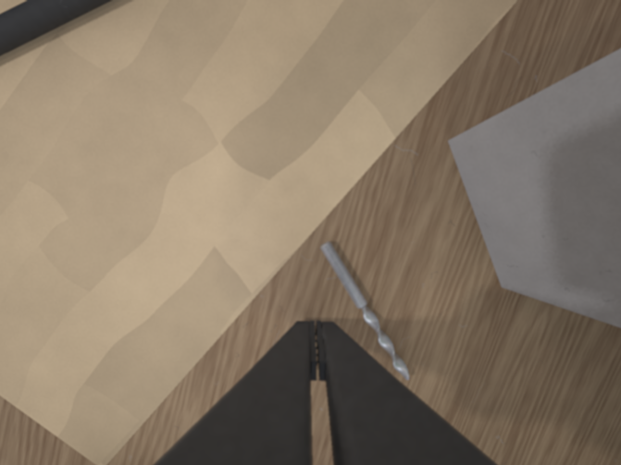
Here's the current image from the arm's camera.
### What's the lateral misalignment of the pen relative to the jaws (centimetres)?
left 11.7

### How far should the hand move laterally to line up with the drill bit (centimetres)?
right 2.1

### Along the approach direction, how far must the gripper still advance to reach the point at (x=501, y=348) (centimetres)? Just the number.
0.6

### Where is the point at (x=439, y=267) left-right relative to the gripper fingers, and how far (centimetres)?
right 5.9

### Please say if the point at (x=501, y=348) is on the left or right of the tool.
right

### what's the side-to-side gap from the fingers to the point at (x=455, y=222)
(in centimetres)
right 6.5

